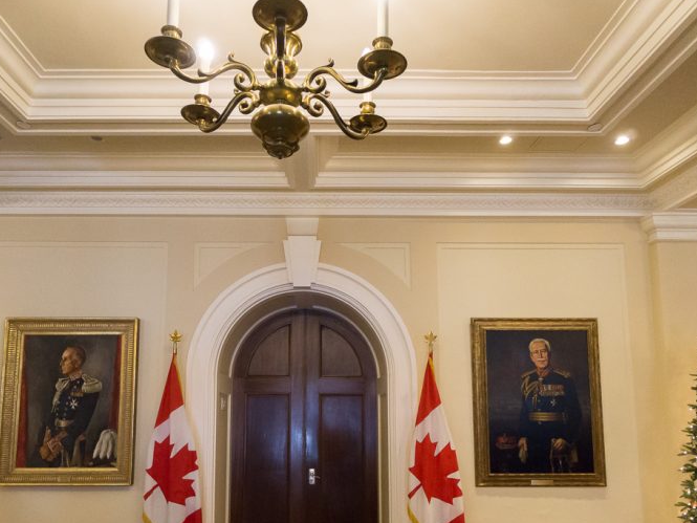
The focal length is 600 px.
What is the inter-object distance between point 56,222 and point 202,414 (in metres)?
2.35

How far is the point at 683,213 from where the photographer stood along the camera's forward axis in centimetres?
598

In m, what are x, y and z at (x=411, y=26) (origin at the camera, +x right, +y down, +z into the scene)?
(0.41, -1.55, 4.17)

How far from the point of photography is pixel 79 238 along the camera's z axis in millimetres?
5669

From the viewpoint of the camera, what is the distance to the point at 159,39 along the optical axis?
2225 mm

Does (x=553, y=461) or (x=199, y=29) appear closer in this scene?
(x=199, y=29)

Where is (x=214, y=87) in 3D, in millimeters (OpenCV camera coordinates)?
(-1065, -1362, 4768)

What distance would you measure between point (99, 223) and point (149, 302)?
0.93m

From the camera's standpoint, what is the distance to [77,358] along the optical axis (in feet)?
17.6

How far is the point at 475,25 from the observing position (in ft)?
13.8

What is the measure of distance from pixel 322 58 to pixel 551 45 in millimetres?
1619

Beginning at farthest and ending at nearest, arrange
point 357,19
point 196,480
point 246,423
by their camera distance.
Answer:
1. point 246,423
2. point 196,480
3. point 357,19

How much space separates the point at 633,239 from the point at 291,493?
174 inches

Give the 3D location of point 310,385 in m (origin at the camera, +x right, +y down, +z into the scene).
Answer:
(-0.44, 1.42, 6.77)

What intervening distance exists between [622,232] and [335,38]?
11.7ft

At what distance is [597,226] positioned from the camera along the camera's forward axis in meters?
6.11

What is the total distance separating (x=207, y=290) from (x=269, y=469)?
90.6 inches

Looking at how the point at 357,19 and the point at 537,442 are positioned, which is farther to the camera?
the point at 537,442

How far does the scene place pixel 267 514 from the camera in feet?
21.3

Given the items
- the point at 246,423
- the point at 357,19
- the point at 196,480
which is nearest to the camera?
the point at 357,19

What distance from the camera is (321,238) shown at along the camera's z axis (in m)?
5.89

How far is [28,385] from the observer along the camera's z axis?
17.3 ft

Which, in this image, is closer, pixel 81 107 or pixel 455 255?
pixel 81 107
